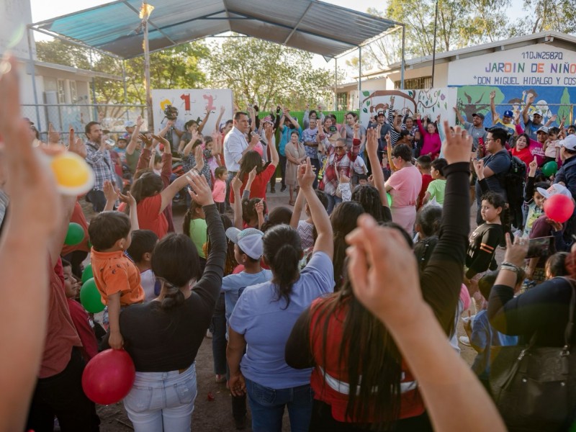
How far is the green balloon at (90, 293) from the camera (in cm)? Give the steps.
Opposite edges: (85, 281), (98, 313)
Real span: about 23.9 cm
Span in the image = sqrt((98 - 85)^2 + (313 - 281)^2) = 35 px
Focal length: about 450 px
Depth = focal length * real span / span in the image = 450 * 23.9 / 35 = 307.3 cm
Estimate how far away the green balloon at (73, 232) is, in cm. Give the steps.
Opposite edges: (74, 222), (74, 245)
Real span: about 19.8 cm
Span in the image = 245 - 222 = 23 px
Depth = focal length * real span / span in the image = 450 * 19.8 / 23 = 387.4 cm
